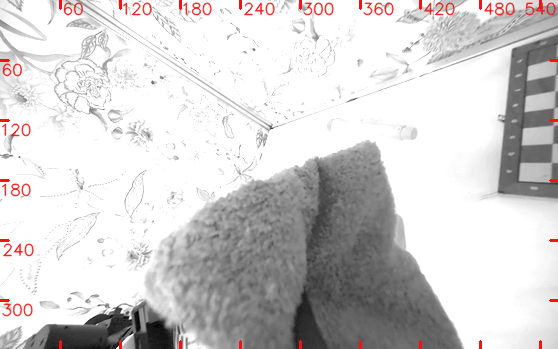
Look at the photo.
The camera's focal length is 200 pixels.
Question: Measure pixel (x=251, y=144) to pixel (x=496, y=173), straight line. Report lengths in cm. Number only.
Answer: 84.6

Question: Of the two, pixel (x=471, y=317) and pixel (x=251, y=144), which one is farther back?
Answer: pixel (x=251, y=144)

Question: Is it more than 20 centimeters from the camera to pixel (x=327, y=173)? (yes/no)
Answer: no

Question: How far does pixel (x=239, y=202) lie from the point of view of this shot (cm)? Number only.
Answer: 6.4

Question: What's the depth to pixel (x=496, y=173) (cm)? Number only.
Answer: 29.9

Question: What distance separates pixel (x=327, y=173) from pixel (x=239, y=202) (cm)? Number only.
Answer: 4.6

